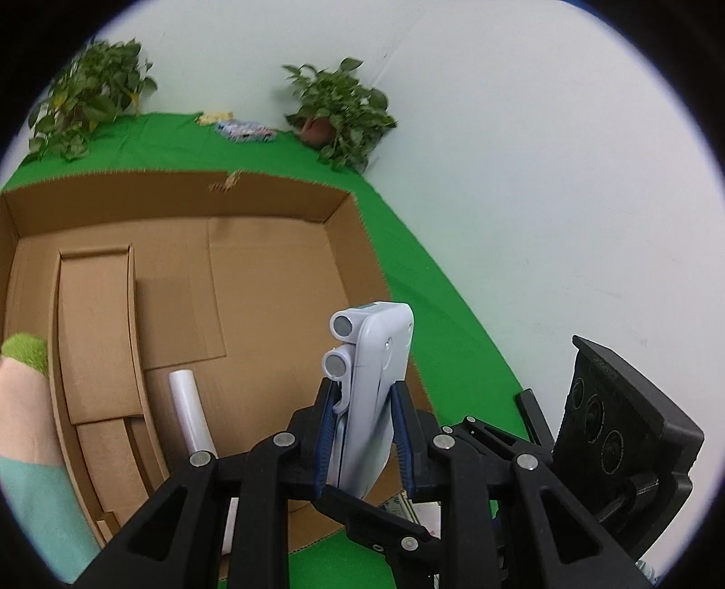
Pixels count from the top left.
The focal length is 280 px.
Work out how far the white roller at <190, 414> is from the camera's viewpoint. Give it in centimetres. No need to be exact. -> 18cm.
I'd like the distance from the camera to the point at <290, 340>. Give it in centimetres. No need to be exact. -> 30cm.
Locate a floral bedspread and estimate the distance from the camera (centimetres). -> Not visible.
